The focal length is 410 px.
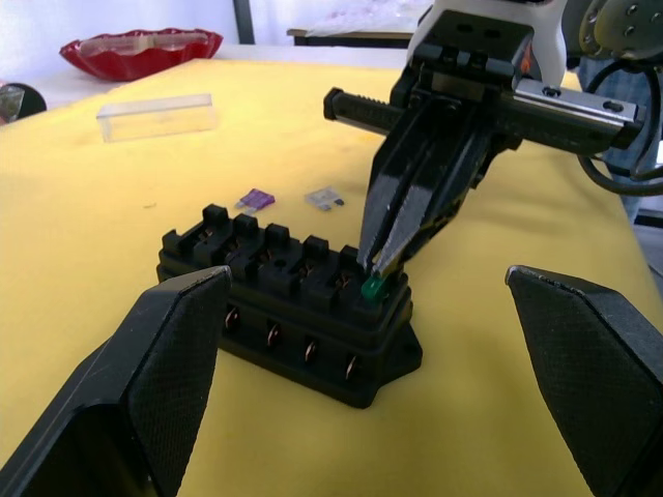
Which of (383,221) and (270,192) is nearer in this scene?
(383,221)

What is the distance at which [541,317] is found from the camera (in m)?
0.084

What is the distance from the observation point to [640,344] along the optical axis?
0.063 m

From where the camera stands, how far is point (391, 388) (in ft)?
0.419

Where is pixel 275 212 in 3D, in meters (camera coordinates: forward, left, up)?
(0.227, 0.031, 0.015)

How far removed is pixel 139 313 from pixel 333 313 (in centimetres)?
6.3

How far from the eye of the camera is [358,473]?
0.106 metres

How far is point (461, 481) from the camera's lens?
0.100m

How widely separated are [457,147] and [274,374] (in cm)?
10.0

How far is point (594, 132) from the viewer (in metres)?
0.135

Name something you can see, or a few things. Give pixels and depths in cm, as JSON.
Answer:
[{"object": "green fuse", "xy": [369, 287], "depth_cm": 12.3}]

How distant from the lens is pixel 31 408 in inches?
4.98

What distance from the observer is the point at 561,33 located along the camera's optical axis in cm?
15.7

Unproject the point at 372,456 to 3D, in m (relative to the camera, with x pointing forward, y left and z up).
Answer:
(0.110, -0.011, -0.059)

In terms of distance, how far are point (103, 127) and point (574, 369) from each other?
1.238 feet

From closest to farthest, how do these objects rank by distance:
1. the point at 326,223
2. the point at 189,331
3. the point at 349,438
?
the point at 189,331 → the point at 349,438 → the point at 326,223

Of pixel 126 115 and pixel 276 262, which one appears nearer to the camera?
pixel 276 262

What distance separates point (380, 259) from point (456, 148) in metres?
0.048
